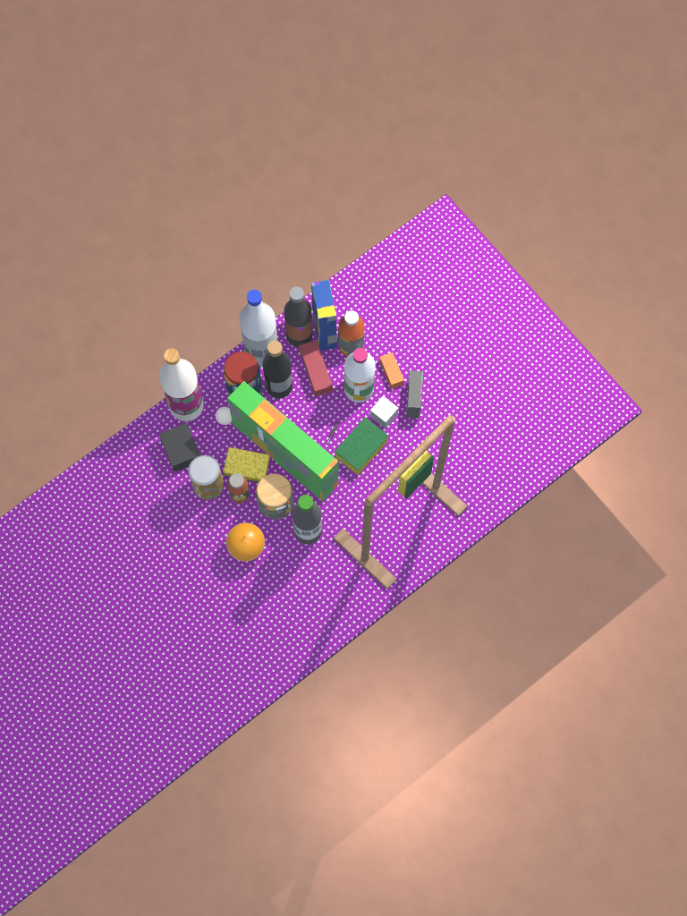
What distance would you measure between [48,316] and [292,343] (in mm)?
1024

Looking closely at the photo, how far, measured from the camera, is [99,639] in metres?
3.087

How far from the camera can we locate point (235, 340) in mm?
3992

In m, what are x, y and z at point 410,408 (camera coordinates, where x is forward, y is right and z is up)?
(3.175, 0.144, 0.107)

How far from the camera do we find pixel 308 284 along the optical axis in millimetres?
4042

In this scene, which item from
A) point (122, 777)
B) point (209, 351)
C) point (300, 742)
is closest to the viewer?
point (122, 777)

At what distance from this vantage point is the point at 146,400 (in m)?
3.939

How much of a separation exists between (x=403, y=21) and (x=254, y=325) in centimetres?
161.7

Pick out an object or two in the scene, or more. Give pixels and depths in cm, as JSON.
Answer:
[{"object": "jar", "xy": [275, 496], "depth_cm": 307.8}, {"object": "bottle", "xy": [307, 521], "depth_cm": 299.7}]

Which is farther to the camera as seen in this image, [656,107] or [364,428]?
[656,107]

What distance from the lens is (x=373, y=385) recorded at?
3201 mm

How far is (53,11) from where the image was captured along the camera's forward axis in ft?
14.106

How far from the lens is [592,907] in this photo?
3.554 m

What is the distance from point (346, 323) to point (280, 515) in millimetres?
435

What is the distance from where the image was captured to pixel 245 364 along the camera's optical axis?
10.216 feet

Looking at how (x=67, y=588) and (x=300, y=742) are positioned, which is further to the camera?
(x=300, y=742)

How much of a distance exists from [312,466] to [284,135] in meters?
1.495

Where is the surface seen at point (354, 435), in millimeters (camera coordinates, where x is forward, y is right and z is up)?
(3181, 24, 49)
